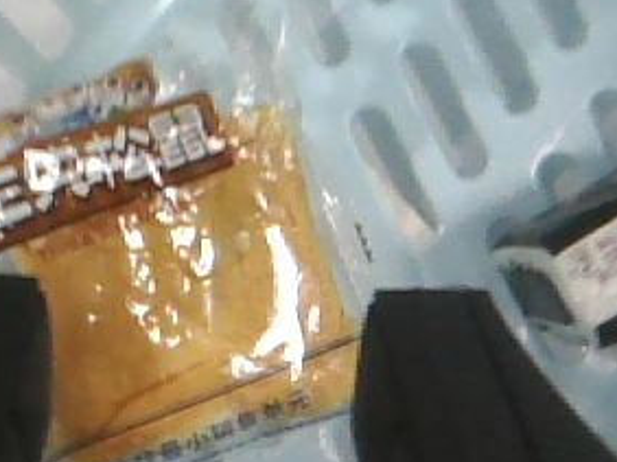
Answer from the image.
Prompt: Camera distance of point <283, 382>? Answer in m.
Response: 0.241 m

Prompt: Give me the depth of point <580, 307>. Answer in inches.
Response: 9.3 in

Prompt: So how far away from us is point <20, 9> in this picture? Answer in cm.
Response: 23.1 cm

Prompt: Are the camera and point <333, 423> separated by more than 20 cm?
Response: yes

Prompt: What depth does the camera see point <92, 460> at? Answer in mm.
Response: 237 mm

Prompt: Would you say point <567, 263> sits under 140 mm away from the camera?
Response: no

